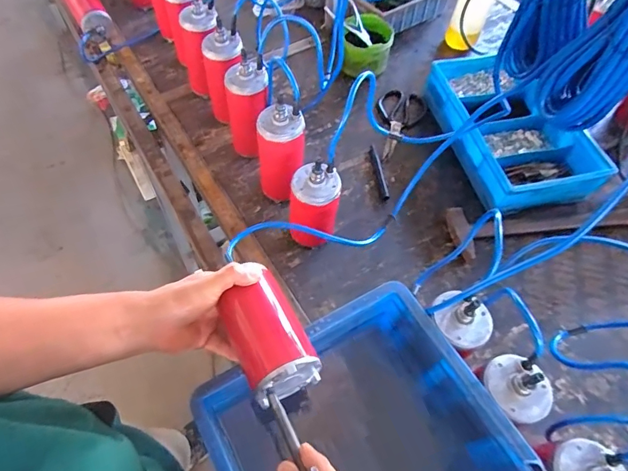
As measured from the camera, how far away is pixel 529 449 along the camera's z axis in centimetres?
45.7

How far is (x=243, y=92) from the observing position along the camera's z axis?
690 mm

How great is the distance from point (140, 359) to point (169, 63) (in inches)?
34.06

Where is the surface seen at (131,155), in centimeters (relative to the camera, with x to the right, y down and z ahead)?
(-42.5, -18.6, 93.6)

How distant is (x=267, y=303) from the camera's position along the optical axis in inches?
17.79

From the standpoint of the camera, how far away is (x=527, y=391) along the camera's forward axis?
0.477 m

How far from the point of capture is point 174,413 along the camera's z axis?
48.64 inches

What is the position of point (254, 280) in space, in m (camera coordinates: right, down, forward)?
(-0.066, 0.049, 0.450)

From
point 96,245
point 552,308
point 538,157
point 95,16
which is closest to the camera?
point 552,308

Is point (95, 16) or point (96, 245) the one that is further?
point (96, 245)

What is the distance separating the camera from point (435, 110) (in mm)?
863

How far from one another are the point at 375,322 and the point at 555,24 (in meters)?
0.401

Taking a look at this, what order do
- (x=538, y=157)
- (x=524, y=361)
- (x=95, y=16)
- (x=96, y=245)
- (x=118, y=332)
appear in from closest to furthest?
(x=118, y=332) → (x=524, y=361) → (x=538, y=157) → (x=95, y=16) → (x=96, y=245)

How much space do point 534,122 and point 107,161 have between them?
5.272 feet

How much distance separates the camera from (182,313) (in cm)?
43.0

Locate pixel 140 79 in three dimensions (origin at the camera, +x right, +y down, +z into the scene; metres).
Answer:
(-0.389, -0.348, 0.900)

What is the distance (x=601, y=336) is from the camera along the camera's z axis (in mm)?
668

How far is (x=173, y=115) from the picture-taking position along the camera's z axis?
0.857m

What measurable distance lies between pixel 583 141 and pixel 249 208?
61.4cm

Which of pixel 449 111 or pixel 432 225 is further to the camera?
pixel 449 111

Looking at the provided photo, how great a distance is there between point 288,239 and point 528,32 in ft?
1.458

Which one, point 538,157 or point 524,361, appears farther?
point 538,157

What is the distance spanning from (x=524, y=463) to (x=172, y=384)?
1.065 metres
